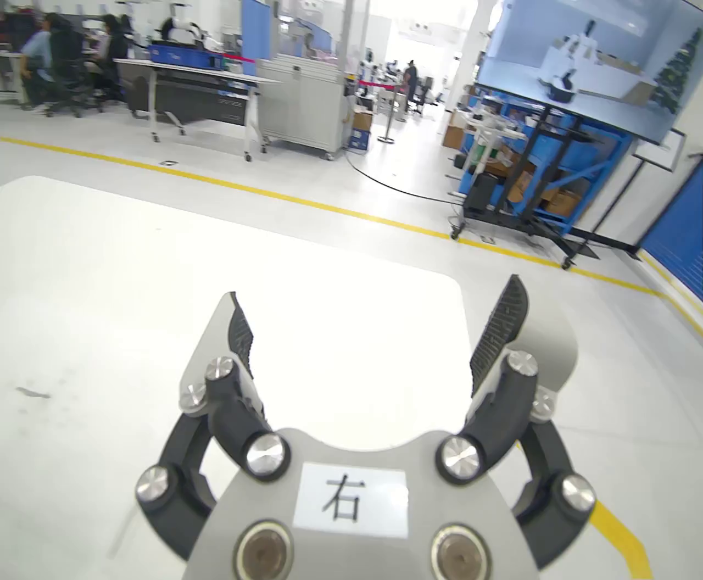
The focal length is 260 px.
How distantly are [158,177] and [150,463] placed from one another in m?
2.65

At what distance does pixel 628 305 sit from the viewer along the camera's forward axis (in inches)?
69.02

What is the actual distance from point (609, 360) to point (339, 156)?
120.88 inches

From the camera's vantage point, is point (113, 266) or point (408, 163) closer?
point (113, 266)

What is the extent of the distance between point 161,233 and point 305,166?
2568 mm

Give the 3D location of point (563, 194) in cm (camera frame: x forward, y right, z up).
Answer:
(218.5, 183.1, 71.6)

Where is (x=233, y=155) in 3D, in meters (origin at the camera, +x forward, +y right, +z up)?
(2.714, -1.271, 1.293)

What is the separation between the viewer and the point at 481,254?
1976 mm

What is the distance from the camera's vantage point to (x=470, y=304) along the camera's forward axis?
152.9 centimetres

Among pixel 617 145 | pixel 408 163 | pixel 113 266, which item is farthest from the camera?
pixel 408 163

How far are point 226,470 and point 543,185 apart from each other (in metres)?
2.44

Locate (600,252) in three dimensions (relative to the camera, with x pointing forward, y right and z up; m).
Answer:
(2.255, 2.255, 0.219)

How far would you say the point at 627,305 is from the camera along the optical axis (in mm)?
1759

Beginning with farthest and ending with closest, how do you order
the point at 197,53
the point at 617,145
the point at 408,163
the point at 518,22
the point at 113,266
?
the point at 408,163, the point at 197,53, the point at 617,145, the point at 518,22, the point at 113,266

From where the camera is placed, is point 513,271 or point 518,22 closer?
point 518,22

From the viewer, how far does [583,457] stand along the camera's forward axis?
94.6 centimetres

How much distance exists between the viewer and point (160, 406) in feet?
0.87

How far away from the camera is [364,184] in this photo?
8.696 feet

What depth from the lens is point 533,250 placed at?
211.6 centimetres

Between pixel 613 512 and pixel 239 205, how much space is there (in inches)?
102.53

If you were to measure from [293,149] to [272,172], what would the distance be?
0.81m

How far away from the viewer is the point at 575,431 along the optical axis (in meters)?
1.02
